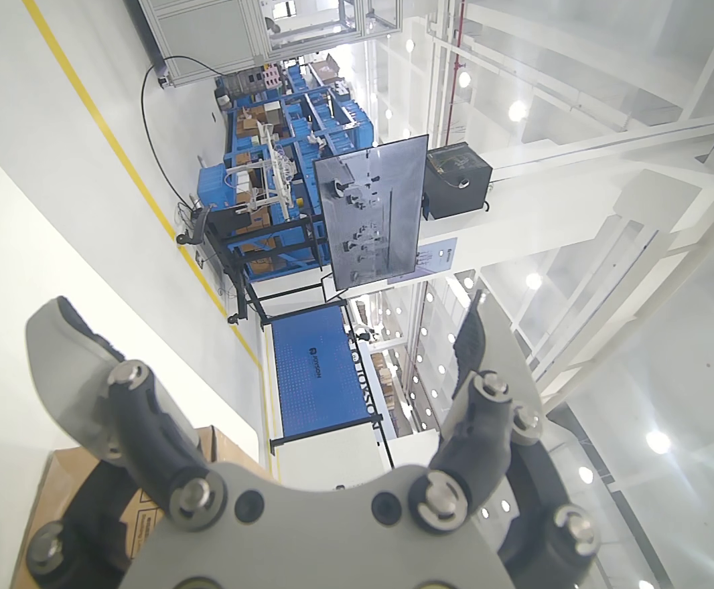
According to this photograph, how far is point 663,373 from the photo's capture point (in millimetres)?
4661

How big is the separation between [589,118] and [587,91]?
0.452 m

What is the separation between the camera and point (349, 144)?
151.45 inches

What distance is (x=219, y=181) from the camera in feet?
9.060

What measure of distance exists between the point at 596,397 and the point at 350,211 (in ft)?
19.249

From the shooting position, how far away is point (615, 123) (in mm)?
4032

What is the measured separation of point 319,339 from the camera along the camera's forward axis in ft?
12.511

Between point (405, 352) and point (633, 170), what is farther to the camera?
point (405, 352)

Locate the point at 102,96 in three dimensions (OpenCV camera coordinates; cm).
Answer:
(-130.7, -102.3, 142.1)

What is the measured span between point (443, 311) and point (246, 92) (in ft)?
16.924

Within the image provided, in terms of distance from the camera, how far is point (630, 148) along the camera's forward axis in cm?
394.0

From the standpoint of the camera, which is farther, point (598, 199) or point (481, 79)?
point (481, 79)

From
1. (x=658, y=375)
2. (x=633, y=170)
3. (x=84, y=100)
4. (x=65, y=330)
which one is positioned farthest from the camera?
(x=658, y=375)

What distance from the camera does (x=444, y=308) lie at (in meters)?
6.386

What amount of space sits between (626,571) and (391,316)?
544.2cm

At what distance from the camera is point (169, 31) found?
2.061m

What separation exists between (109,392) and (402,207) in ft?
8.468

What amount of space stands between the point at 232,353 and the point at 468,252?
2.856 metres

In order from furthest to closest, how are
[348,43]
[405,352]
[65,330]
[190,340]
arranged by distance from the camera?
[405,352] → [348,43] → [190,340] → [65,330]

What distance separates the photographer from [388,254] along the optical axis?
2913 mm

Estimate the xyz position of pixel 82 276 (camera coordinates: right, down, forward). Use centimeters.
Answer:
(-32.4, -2.1, 33.8)

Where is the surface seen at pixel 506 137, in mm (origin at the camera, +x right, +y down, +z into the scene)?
(2275, -2393, 4974)

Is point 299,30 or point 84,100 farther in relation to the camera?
point 299,30
